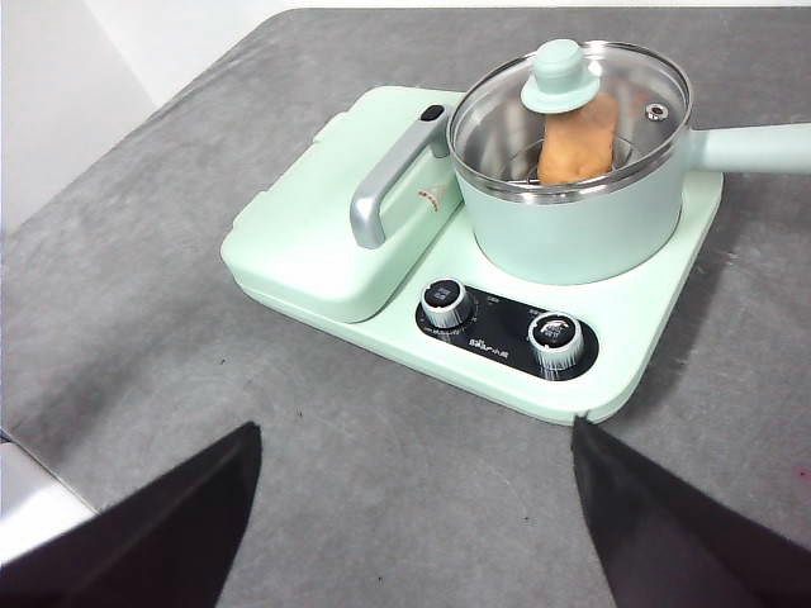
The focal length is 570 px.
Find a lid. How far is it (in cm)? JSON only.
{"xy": [573, 107], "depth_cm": 35.7}
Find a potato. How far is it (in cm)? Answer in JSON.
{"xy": [577, 141], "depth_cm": 37.4}
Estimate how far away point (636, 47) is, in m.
0.391
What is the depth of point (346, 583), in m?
0.371
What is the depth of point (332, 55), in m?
0.854
